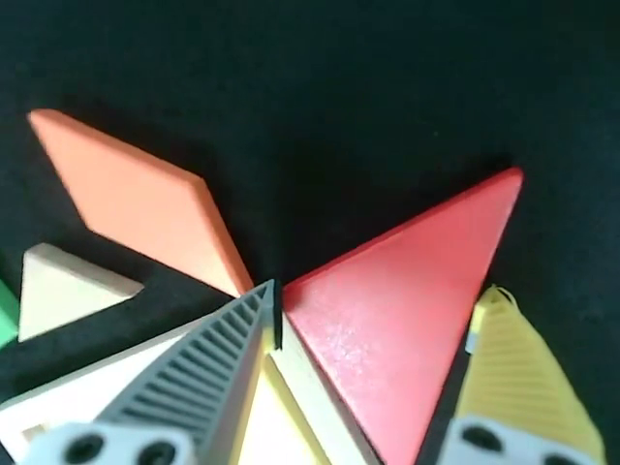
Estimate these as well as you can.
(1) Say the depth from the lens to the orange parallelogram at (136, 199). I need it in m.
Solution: 0.118 m
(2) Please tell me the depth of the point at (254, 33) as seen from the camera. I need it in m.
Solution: 0.106 m
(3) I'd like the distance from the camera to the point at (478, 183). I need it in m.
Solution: 0.107 m
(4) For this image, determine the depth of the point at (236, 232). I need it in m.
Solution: 0.124 m
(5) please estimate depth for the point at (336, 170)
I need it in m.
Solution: 0.113 m
